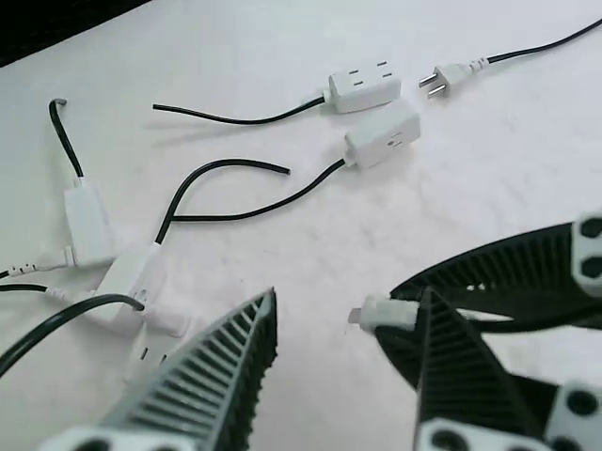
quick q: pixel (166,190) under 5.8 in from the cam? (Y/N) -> N
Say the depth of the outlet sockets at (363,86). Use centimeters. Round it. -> about 28 cm
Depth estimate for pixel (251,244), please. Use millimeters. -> about 253 mm
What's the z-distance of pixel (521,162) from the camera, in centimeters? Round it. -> about 26 cm
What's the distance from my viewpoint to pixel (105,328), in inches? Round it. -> about 10 in
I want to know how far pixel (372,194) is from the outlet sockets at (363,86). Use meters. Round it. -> about 0.07 m
